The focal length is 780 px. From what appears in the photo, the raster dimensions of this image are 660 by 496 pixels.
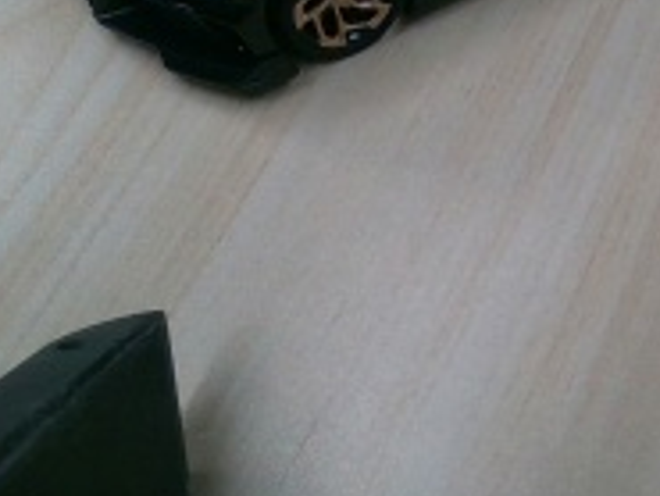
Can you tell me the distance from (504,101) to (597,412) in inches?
2.07

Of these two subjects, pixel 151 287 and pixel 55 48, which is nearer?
pixel 151 287

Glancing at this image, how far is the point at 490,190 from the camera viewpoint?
114 millimetres

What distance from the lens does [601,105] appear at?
0.12 metres

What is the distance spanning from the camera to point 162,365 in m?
0.08

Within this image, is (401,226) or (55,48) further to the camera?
(55,48)

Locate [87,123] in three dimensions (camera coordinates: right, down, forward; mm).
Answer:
(-37, -19, 132)

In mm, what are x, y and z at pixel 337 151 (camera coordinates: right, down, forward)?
(2, -15, 122)

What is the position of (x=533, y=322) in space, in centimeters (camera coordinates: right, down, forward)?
(2.8, 1.0, 10.2)

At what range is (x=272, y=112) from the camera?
128mm

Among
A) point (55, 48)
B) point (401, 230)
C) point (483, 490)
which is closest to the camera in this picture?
point (483, 490)

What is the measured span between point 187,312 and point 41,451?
1.83 inches

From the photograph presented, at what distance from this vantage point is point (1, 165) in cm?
13.0

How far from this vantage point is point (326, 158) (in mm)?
121

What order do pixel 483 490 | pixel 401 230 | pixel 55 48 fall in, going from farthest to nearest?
1. pixel 55 48
2. pixel 401 230
3. pixel 483 490

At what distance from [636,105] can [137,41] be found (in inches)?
3.28

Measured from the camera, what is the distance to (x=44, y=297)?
0.382ft

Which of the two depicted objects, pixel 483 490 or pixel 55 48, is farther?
pixel 55 48

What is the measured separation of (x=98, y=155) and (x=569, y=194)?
0.237 ft

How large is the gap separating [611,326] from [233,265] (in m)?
0.05

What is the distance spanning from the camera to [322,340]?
106 millimetres

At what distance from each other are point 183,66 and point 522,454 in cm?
8.0

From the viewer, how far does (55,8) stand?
14.6 cm
